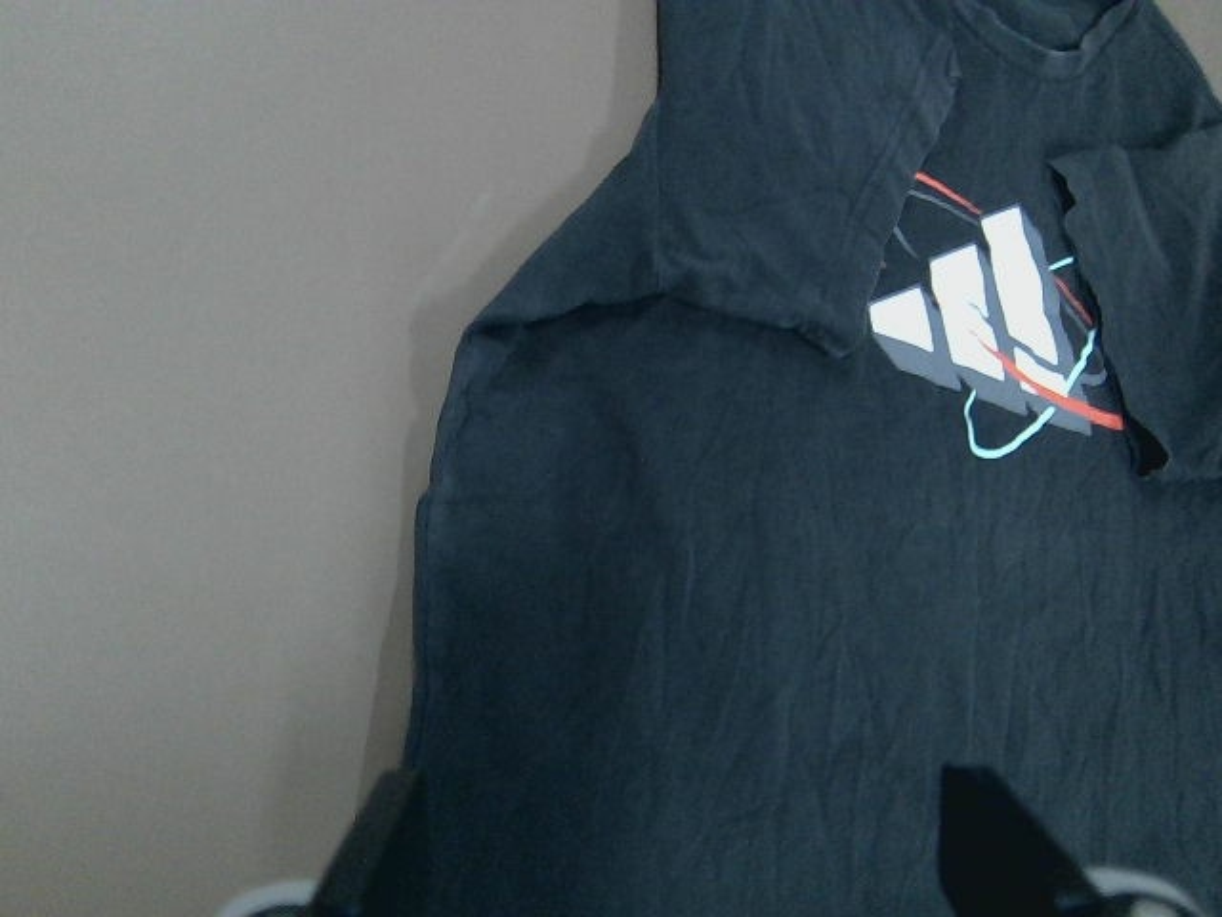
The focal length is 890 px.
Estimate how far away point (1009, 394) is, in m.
0.420
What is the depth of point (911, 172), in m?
0.404
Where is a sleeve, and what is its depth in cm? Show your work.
Pixel: (1142, 220)
Endpoints: (1137, 149), (1137, 453)
Apparent size = 453 - 149 = 304 px
Actual size ≈ 16.7 cm
Depth = focal length · actual size / apparent size = 890 · 16.7 / 304 = 48.9 cm
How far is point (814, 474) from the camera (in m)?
0.370
